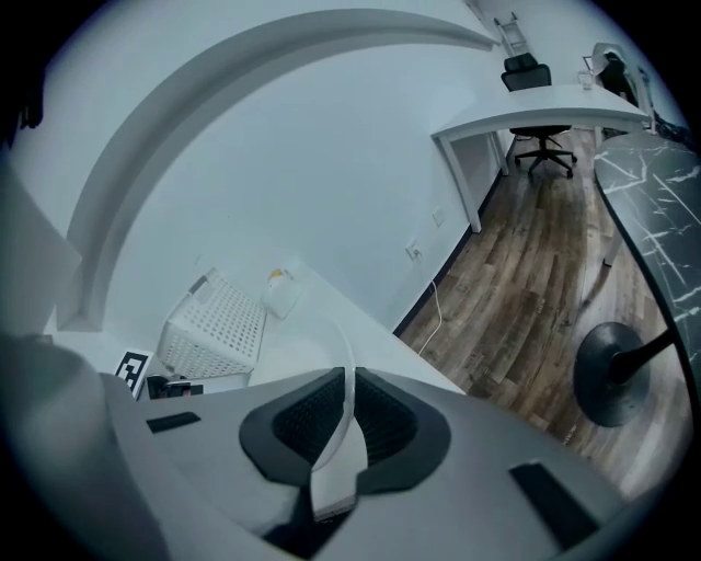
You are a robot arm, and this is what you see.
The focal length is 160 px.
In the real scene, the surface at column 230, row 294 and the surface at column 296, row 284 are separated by 199 mm, point to point.
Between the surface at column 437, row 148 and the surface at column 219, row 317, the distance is 1199 mm.
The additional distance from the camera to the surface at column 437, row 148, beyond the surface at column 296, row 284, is 302 mm.
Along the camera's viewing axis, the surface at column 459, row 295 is 868 mm out.
